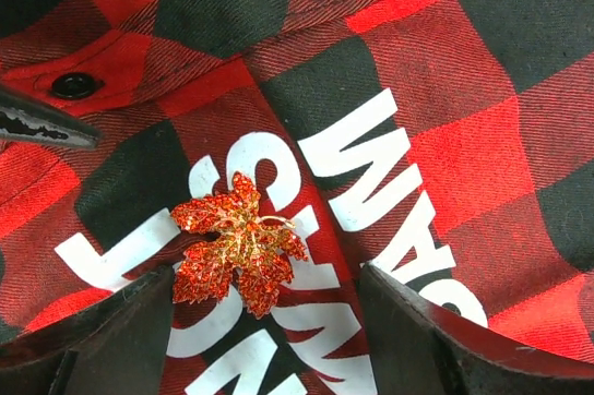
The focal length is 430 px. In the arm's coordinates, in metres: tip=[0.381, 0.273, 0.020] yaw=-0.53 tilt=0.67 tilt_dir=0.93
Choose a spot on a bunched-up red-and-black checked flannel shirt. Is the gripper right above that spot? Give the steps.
Bunched-up red-and-black checked flannel shirt: pixel (414, 112)
Where the gripper would land: (264, 270)
Error right in the picture ~ 0.048 m
Error up in the picture ~ 0.052 m
Picture right, in the arm's axes = (cos(yaw), sin(yaw)) = (cos(-0.53), sin(-0.53)) = (0.863, -0.506)
Picture up, in the arm's axes = (-sin(yaw), cos(yaw)) = (0.506, 0.863)
Move = error right * picture right + error up * picture up = 0.048 * (0.863, -0.506) + 0.052 * (0.506, 0.863) = (0.068, 0.021) m
Goal = tip + move = (0.381, 0.273) + (0.068, 0.021) = (0.449, 0.294) m
Distance to move = sqrt(0.068**2 + 0.021**2) = 0.071 m
Lined up (within 0.02 m)? 0.071 >= 0.02, so no
